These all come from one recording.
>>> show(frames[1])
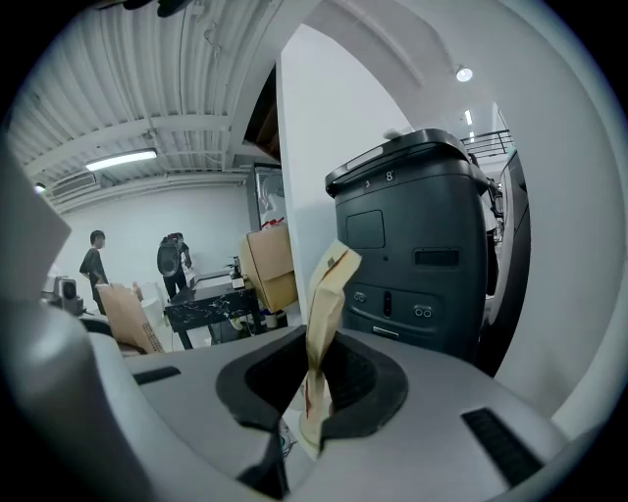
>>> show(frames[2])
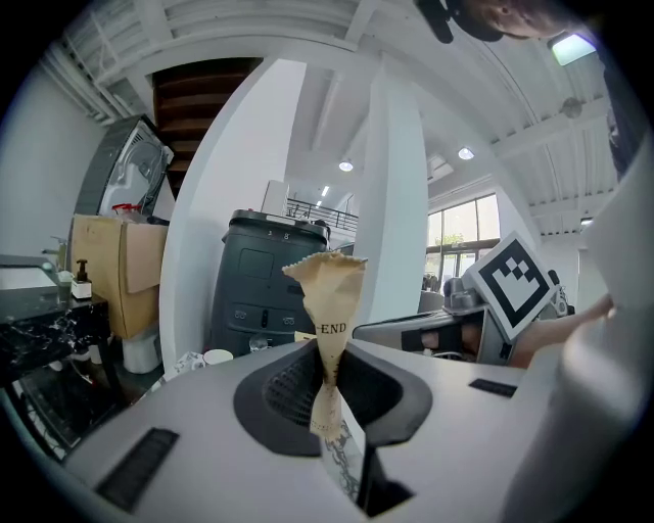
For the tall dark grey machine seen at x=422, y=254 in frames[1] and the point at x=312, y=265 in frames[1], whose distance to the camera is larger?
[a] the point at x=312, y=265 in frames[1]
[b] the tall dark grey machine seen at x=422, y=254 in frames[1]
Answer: [a] the point at x=312, y=265 in frames[1]
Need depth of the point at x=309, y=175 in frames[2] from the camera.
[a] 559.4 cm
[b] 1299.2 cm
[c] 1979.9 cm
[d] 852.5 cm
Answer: [a] 559.4 cm
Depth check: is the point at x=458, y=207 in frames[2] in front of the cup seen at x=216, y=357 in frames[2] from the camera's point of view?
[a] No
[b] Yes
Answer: [a] No
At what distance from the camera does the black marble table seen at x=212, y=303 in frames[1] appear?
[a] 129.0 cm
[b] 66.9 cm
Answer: [b] 66.9 cm
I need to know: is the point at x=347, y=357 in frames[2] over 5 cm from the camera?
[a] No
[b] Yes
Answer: [b] Yes
